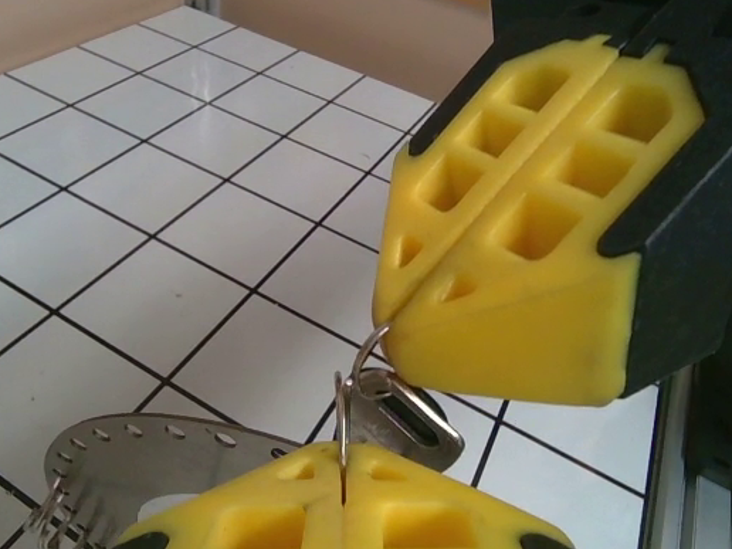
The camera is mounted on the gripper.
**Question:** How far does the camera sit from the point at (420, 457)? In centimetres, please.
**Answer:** The point at (420, 457) lies at roughly 11.1 cm from the camera.

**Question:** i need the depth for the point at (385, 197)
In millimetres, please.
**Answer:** The range from the camera to the point at (385, 197) is 541 mm.

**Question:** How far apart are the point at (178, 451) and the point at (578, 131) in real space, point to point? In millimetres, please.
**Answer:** The distance separating the point at (178, 451) and the point at (578, 131) is roughly 104 mm.

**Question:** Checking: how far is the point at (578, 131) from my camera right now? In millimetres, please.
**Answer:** Looking through the camera, the point at (578, 131) is about 93 mm away.

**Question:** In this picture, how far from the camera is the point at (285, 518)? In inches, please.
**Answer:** From the viewpoint of this photo, the point at (285, 518) is 2.8 in away.

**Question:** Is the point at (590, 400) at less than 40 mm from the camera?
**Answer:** nope

